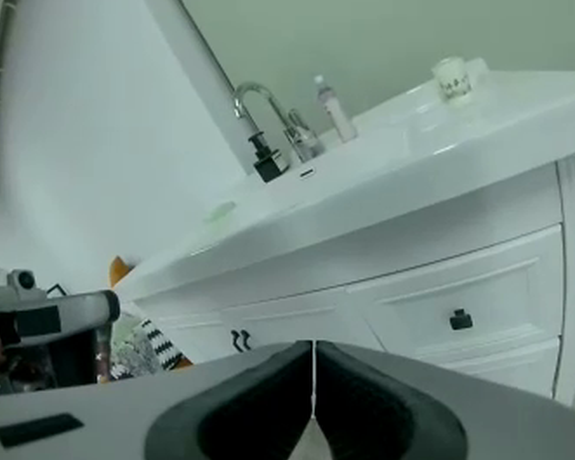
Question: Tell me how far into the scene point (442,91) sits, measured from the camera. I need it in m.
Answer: It's roughly 0.45 meters from the lens.

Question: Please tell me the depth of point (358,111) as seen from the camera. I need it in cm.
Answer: It's 81 centimeters away.

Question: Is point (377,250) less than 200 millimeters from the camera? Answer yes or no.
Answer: no

